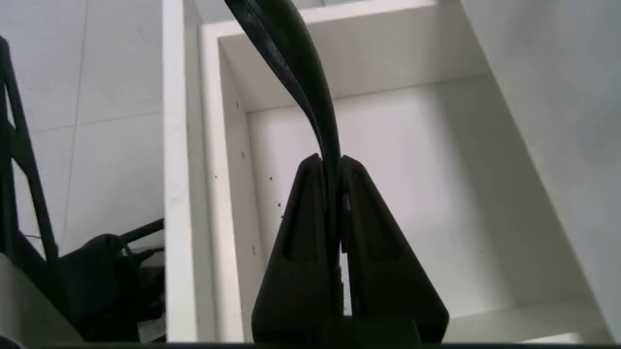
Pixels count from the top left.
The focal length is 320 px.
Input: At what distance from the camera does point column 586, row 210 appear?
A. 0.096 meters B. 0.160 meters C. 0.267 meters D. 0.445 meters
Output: B
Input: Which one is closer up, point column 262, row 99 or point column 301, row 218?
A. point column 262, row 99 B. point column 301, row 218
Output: B
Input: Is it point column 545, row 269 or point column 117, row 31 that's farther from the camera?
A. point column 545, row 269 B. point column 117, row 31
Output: B
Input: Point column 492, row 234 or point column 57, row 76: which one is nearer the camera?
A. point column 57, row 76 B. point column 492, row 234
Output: B
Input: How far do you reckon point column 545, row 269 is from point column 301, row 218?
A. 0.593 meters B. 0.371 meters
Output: B
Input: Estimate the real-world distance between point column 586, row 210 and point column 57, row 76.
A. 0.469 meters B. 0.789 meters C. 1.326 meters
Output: C
